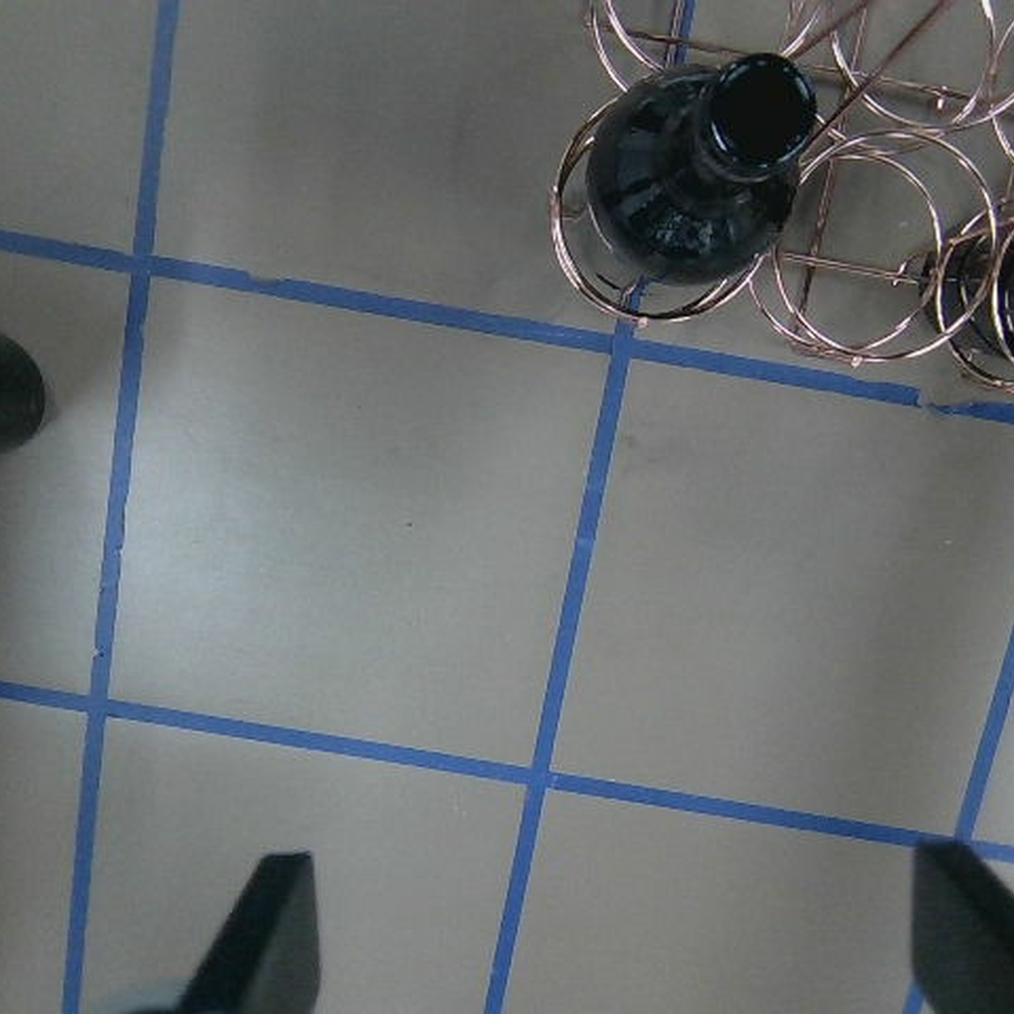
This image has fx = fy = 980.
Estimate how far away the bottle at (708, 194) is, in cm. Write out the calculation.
True span ≈ 6.8 cm
Opposite edges: (688, 65), (722, 278)
Span in the image = √((722 - 688)² + (278 - 65)²) = 216 px
Depth = focal length × true span / span in the image = 980 × 6.8 / 216 = 30.9 cm
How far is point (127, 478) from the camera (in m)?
0.506
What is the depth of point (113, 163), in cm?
47.6
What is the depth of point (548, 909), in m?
0.550
